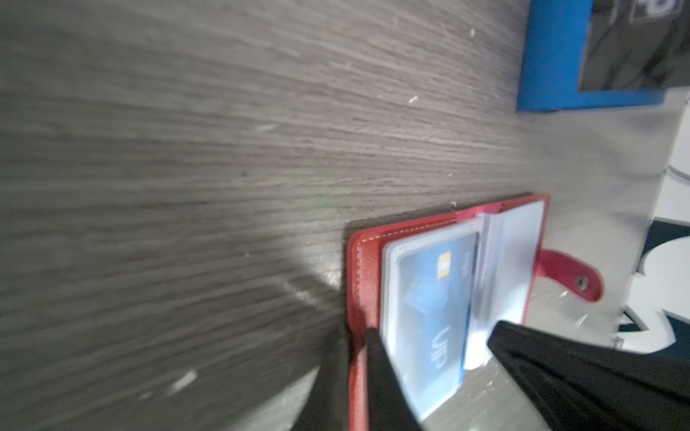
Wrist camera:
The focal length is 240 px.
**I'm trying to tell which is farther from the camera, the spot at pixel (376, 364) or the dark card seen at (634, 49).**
The dark card seen at (634, 49)

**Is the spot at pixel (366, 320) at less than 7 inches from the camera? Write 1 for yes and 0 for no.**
1

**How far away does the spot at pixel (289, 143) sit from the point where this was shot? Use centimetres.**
7.0 centimetres

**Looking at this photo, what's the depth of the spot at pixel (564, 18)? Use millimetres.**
111 millimetres

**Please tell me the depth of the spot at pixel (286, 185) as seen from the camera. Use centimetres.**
7.2 centimetres

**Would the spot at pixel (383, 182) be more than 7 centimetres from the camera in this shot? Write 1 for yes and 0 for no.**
1

